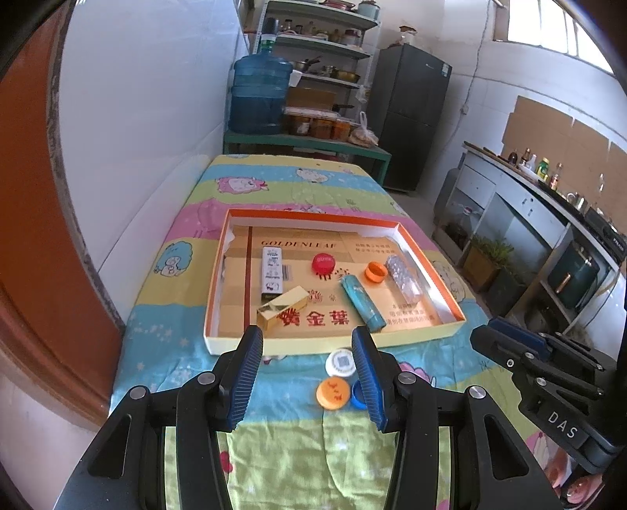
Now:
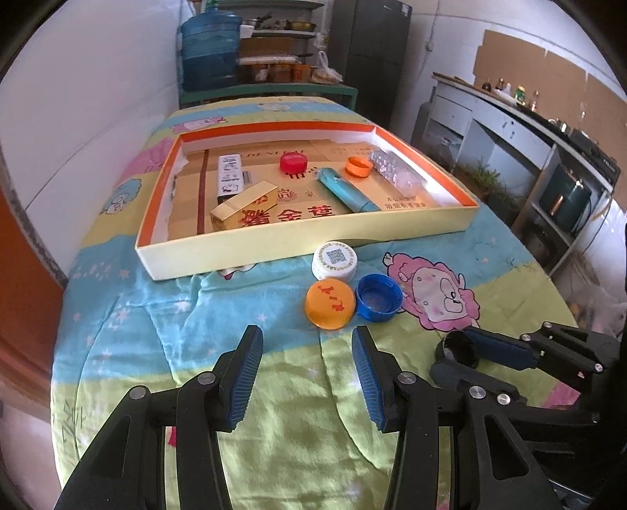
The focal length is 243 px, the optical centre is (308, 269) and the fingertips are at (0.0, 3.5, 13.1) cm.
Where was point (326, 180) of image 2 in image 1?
[347, 288]
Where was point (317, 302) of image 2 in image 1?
[325, 393]
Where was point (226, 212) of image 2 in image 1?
[270, 313]
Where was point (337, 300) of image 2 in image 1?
[338, 393]
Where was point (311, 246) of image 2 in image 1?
[327, 349]
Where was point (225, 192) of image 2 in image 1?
[268, 289]
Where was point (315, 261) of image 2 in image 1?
[328, 362]
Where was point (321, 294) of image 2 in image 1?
[329, 388]
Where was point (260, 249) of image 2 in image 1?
[291, 348]
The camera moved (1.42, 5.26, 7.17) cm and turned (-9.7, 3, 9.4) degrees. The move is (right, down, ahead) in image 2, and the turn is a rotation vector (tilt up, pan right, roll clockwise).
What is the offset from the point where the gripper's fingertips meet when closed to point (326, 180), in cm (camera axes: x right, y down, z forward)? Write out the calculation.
In image 1: (347, 288)
Lens distortion: too large to triangulate
Depth ≈ 22.4 cm
Right of the camera ≈ 1.7 cm
Down from the camera ≈ -8.6 cm
From the fingertips = (right, down, depth) − fingertips = (1.7, -8.6, 22.4) − (0.0, 3.5, 13.1) = (1.7, -12.1, 9.3) cm
Between the fingers? no
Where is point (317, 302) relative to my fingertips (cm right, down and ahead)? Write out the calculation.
In image 1: (325, 393)
Lens distortion: too large to triangulate
Depth ≈ 13.7 cm
Right of the camera = (x − centre x) × depth / focal length = (317 − 308) × 13.7 / 243 = 0.5 cm
Down from the camera = (y − centre y) × depth / focal length = (302 − 269) × 13.7 / 243 = 1.9 cm
From the fingertips = (right, down, depth) − fingertips = (0.5, 1.9, 13.7) − (0.0, 3.5, 13.1) = (0.5, -1.6, 0.6) cm
Between the fingers? maybe
